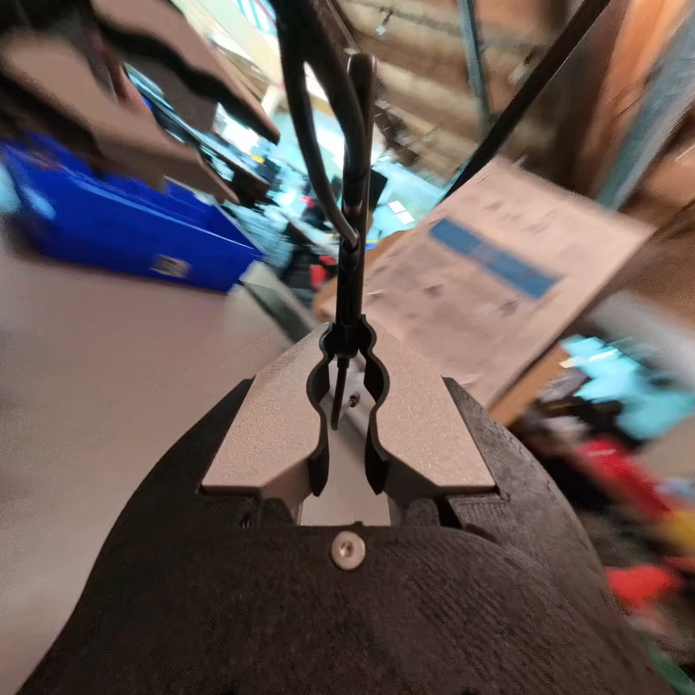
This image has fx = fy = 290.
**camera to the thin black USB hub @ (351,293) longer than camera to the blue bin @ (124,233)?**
No.

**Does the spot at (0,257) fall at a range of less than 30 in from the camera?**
Yes.

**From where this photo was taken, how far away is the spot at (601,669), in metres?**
Roughly 0.038 m.

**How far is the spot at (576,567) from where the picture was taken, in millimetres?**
Roughly 51 mm.

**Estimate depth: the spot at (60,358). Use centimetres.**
Roughly 25.7 cm.

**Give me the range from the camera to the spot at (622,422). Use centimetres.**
Roughly 205.3 cm.

